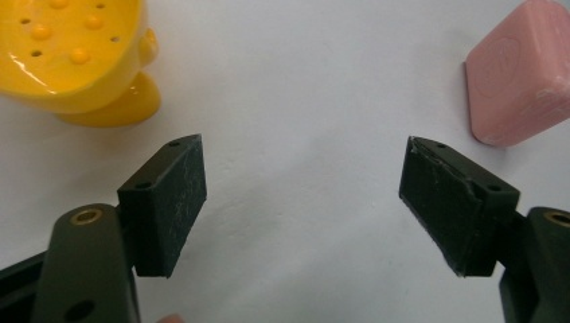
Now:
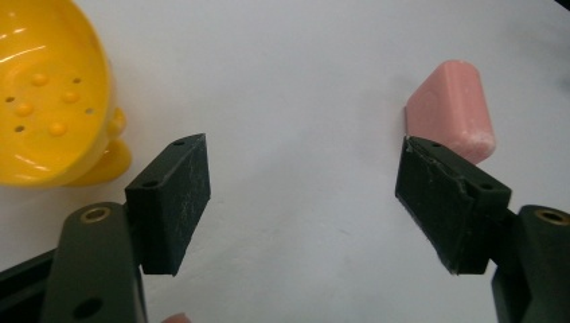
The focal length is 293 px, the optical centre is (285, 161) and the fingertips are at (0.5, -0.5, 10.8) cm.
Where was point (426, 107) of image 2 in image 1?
[498, 56]
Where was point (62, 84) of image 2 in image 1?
[84, 8]
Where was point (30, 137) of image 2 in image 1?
[49, 63]
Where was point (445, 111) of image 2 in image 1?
[529, 55]
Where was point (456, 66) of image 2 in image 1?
[542, 6]
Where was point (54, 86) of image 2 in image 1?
[75, 10]
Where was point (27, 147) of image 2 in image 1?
[46, 74]
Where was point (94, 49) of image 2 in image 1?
out of view
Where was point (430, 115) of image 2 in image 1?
[506, 63]
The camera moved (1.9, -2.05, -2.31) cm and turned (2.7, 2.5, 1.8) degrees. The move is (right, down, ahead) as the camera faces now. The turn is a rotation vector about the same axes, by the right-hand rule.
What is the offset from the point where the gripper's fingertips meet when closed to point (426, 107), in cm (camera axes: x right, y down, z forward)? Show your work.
Same point in image 1: (498, 56)
Lens distortion: small
Corrected for the turn = (498, 56) rotated by (-2.7, -2.5, -1.8) degrees = (473, 68)
Disparity in x = 473 - 426 = 47 px
Pixels from centre = 473 - 285 = 188 px
Depth = (focal length * move right - pixels from centre * move ahead) / disparity = (293 * 1.9 - 188 * (-2.31)) / 47 = (556.7 - (-434.28)) / 47 = 990.98 / 47 = 21.1 cm
Right of the camera = (x - centre x) * depth / focal length = (426 - 285) * 21.1 / 293 = 10.2 cm
Down from the camera = (y - centre y) * depth / focal length = (107 - 161) * 21.1 / 293 = -3.9 cm
From the fingertips = (right, down, depth) - fingertips = (10.2, -3.9, 21.1) - (0.5, -0.5, 10.8) = (9.7, -3.4, 10.3) cm
Is that point where the fingertips would close? no
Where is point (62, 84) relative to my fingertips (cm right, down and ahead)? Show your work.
Same point in image 1: (84, 8)
Lens distortion: small
Corrected for the turn = (84, 8) rotated by (-2.7, -2.5, -1.8) degrees = (65, 27)
Disparity in y = 27 - 84 = -57 px
Pixels from centre = 27 - 161 = -134 px
Depth = (focal length * move down - pixels from centre * move ahead) / disparity = (293 * (-2.05) - (-134) * (-2.31)) / (-57) = (-600.65 - 309.54) / (-57) = -910.19 / (-57) = 16.0 cm
Right of the camera ≈ -12.3 cm
Down from the camera ≈ -4.3 cm
From the fingertips = (right, down, depth) - fingertips = (-12.3, -4.3, 16.0) - (0.5, -0.5, 10.8) = (-12.8, -3.8, 5.2) cm
Is that point where the fingertips would close? no
